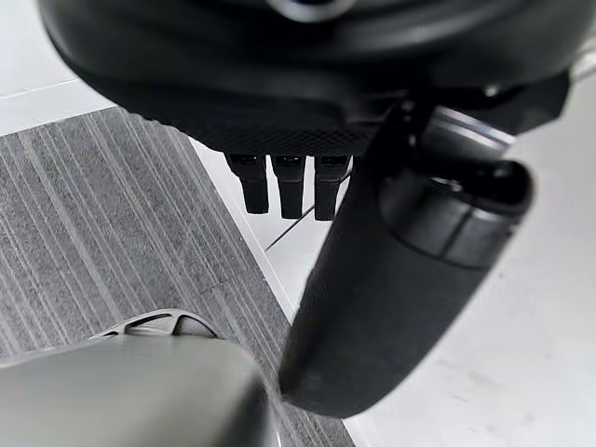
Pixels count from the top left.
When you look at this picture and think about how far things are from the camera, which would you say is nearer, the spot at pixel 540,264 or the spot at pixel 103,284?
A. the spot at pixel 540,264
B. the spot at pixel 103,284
A
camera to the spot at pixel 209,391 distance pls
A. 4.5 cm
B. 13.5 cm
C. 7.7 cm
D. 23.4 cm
C
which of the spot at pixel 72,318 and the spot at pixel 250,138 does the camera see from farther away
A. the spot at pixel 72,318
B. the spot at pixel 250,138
A
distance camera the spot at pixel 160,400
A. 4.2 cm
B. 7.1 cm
B
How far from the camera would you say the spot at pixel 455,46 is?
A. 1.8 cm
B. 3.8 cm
B
